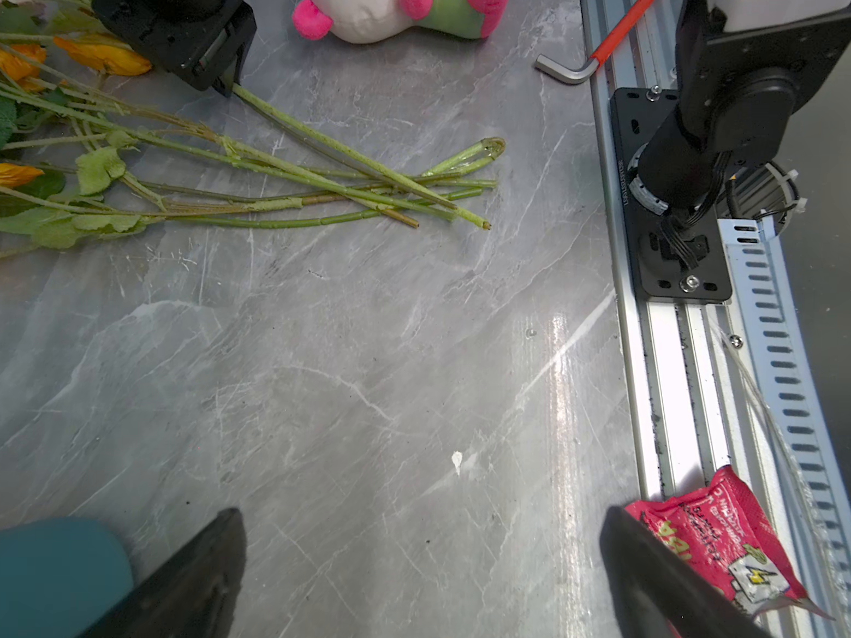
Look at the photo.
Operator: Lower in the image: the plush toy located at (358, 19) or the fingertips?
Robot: The fingertips
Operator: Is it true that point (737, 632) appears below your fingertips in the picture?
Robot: Yes
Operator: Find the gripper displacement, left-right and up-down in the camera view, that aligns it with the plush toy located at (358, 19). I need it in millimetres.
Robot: Left: 53 millimeters, up: 164 millimeters
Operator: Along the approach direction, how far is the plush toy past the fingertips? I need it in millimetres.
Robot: 344 millimeters
